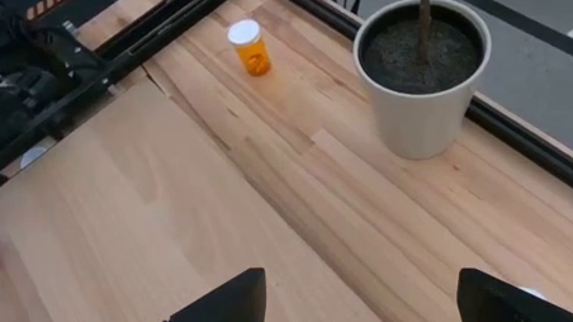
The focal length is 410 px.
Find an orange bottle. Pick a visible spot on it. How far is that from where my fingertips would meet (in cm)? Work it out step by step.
Where the fingertips would meet: at (366, 283), depth ≈ 10.9 cm
Orange bottle: at (245, 38), depth ≈ 55.5 cm
Forward = object depth - fingertip depth = 55.5 - 10.9 = 44.6 cm
Right of the fingertips ≈ -12.0 cm
Down from the fingertips ≈ -25.5 cm
Distance = sqrt(forward^2 + right^2 + down^2) = sqrt(44.6^2 + (-12.0)^2 + (-25.5)^2) = 52.8 cm
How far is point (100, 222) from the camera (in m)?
0.37
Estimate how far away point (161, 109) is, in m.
0.41
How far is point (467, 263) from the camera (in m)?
0.44
